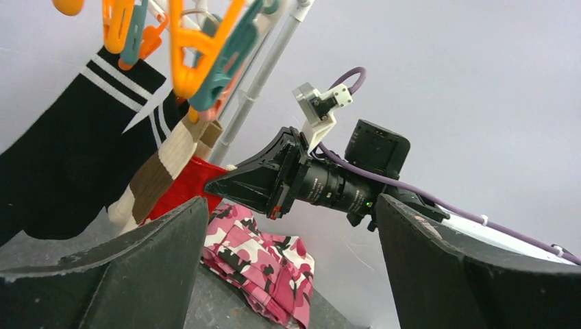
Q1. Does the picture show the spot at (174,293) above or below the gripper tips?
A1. Below.

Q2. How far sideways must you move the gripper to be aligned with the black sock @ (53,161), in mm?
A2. 263 mm left.

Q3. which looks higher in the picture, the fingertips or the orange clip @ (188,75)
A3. The orange clip @ (188,75).

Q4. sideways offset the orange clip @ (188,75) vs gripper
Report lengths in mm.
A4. 85 mm left.

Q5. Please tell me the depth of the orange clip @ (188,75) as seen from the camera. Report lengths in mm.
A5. Around 242 mm.

